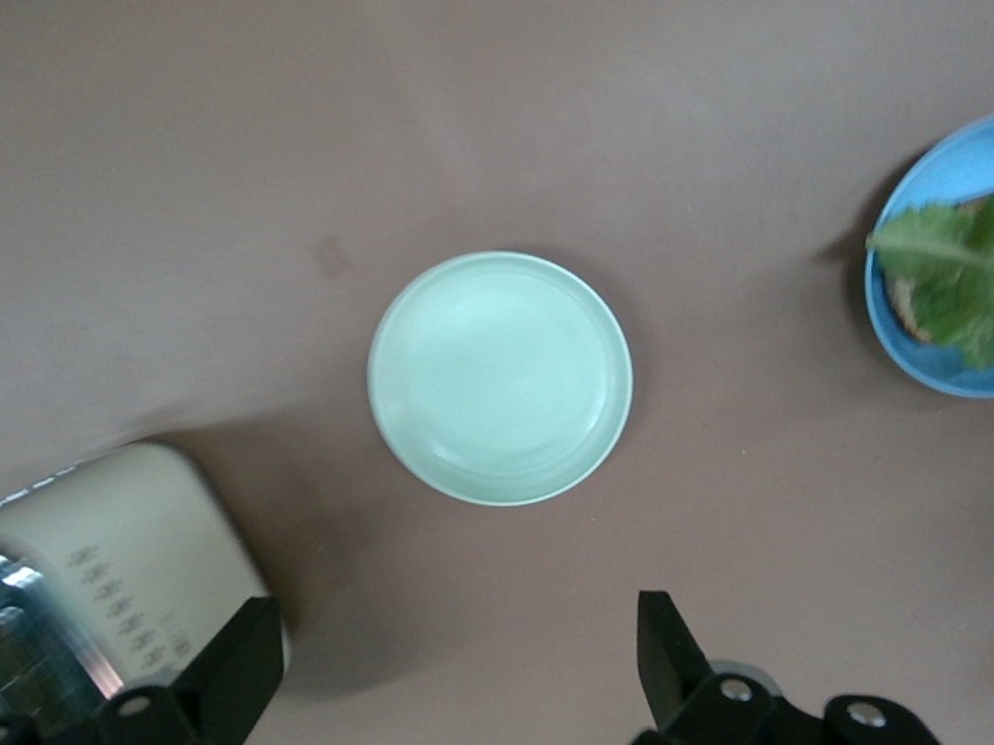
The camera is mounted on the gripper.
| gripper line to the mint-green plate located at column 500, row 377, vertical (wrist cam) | Up: 3.6 cm |
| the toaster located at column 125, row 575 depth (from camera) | 38.9 cm |
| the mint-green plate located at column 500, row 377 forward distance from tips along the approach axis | 31.4 cm |
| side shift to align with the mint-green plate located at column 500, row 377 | Right: 0.9 cm |
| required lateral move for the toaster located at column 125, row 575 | Left |
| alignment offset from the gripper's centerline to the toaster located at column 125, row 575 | Left: 23.6 cm, then down: 8.5 cm |
